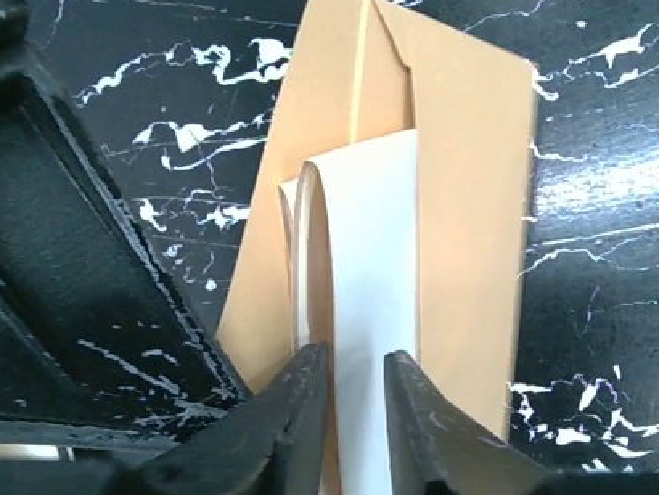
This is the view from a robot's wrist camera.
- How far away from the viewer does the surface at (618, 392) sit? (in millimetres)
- 263 millimetres
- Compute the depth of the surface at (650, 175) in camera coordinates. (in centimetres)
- 26.0 centimetres
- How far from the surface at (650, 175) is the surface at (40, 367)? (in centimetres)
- 24.6 centimetres
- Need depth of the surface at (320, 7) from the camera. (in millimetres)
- 159 millimetres
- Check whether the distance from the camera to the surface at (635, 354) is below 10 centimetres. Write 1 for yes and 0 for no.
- 0
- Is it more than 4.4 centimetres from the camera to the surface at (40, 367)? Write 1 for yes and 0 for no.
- 1
